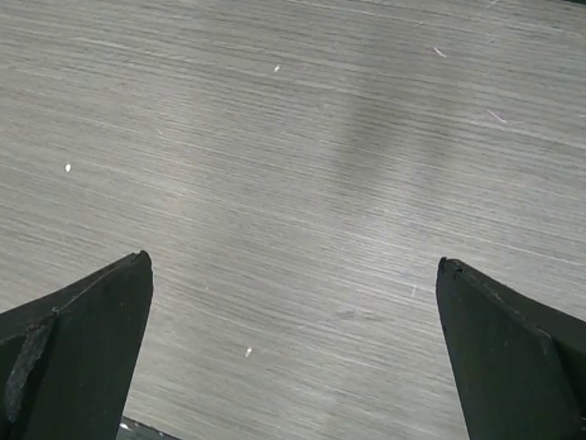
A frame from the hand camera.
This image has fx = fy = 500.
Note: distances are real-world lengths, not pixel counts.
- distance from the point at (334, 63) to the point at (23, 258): 28.5 centimetres
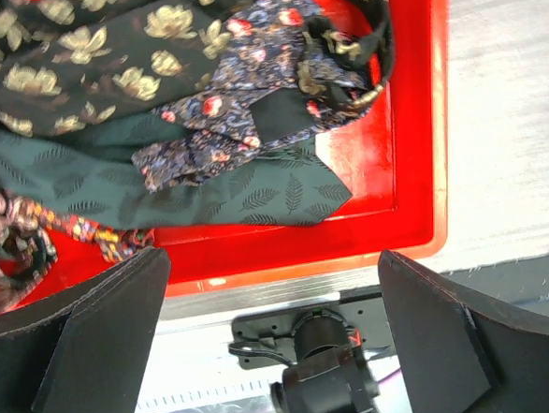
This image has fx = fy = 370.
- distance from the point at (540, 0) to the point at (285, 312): 39.8 centimetres
